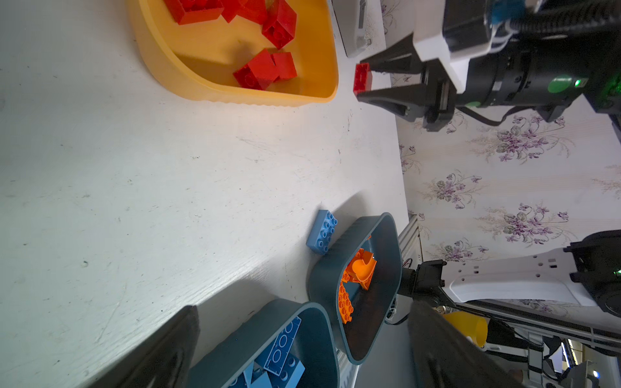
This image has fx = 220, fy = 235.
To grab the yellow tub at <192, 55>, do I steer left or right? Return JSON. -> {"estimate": "left"}
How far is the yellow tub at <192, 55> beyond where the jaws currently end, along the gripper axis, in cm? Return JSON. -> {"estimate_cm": 20.3}
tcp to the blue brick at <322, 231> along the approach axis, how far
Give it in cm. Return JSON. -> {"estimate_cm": 22.7}
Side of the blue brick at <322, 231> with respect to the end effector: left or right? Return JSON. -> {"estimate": "right"}
